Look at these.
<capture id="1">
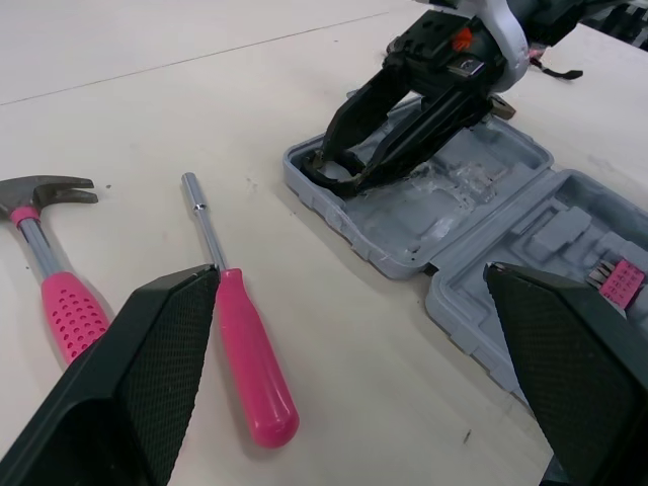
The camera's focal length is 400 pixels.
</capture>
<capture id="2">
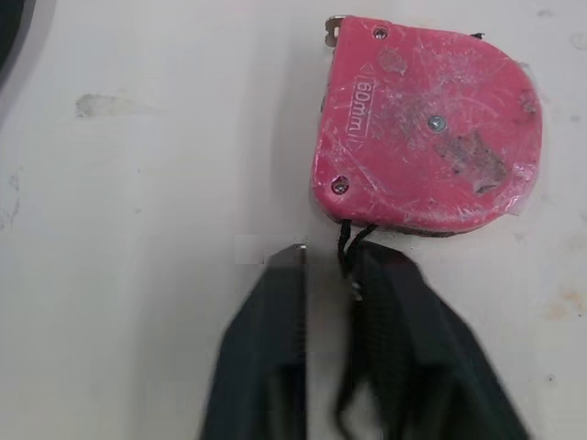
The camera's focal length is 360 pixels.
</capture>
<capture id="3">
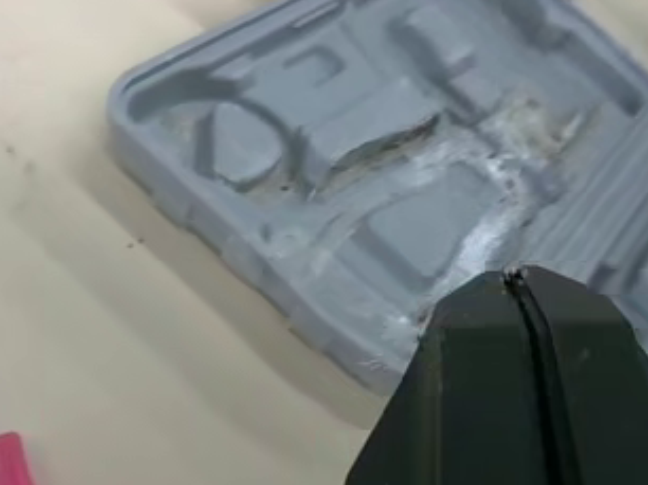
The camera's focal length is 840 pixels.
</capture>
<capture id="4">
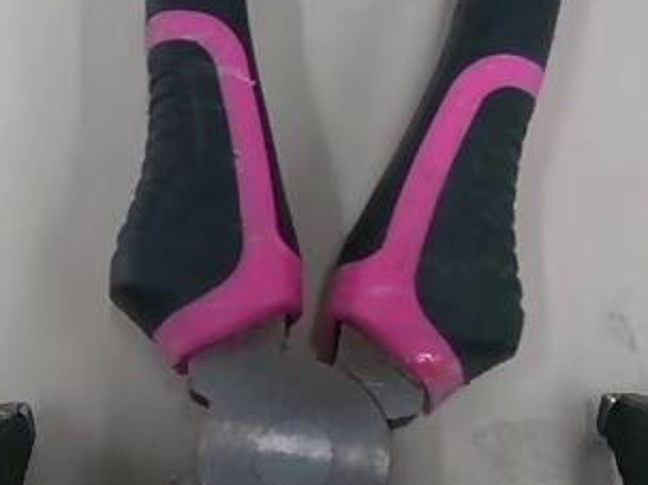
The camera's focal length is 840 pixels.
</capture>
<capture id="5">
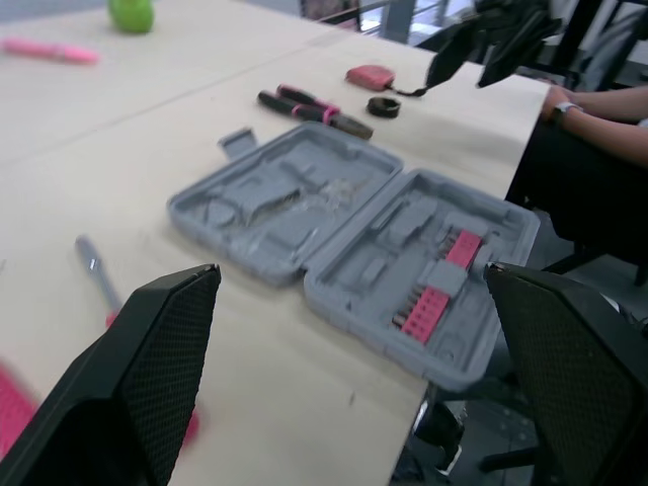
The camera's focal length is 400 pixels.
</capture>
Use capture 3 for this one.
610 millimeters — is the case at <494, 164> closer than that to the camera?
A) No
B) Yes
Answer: B
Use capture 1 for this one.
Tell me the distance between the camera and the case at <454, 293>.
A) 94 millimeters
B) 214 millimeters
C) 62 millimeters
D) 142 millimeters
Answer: B
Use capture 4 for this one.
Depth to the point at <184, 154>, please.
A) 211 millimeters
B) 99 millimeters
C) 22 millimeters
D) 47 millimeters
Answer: B
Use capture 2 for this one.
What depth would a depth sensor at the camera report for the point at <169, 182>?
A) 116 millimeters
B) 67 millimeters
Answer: A
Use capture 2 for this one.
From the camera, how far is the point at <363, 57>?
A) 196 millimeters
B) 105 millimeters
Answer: B
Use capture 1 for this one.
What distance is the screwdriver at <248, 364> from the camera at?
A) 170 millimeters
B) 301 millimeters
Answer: A
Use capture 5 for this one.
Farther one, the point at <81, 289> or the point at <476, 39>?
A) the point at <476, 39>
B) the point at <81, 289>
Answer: A
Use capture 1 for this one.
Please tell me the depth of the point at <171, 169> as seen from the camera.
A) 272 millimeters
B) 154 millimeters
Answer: A
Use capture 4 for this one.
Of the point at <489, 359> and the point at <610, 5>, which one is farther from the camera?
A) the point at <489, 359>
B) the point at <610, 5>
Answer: B
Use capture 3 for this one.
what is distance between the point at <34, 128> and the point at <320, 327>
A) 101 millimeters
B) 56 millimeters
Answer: A
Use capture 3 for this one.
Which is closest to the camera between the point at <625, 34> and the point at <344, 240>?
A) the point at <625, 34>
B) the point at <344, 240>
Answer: B
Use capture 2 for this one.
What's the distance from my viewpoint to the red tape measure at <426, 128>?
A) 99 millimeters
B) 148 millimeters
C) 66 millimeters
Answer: A
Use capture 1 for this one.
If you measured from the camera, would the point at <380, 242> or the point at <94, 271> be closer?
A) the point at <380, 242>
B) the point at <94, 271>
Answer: B
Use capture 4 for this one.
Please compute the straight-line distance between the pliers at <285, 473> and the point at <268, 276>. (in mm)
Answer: 22 millimeters
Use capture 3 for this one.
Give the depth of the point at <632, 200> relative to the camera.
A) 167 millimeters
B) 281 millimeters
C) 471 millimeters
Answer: B
